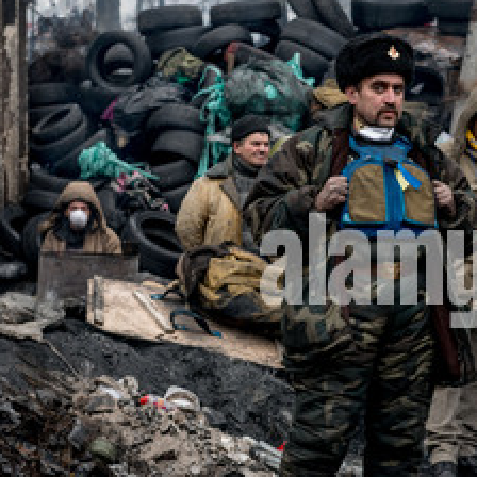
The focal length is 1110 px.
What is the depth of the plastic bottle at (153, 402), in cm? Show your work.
Edges: (138, 400), (168, 405)
True span ≈ 15.3 cm
Span in pixels = √((168 - 138)² + (405 - 400)²) = 30 px
Depth = focal length × true span / span in pixels = 1110 × 15.3 / 30 = 566.1 cm
